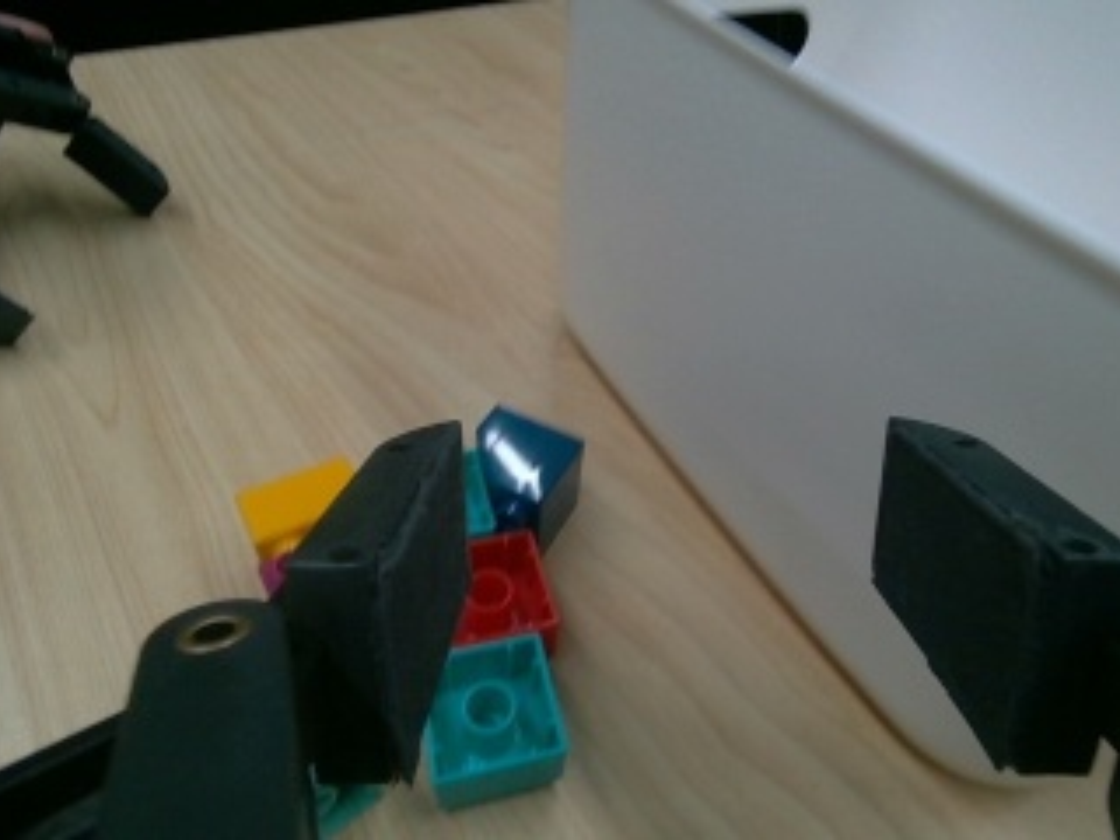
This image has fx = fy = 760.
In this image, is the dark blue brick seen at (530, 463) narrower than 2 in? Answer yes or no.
Yes.
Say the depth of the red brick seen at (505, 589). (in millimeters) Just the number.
209
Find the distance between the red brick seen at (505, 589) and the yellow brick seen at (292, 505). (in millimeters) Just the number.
63
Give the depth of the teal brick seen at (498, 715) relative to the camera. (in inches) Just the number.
7.5
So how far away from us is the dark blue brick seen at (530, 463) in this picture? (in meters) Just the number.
0.227
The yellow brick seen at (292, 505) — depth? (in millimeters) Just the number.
208
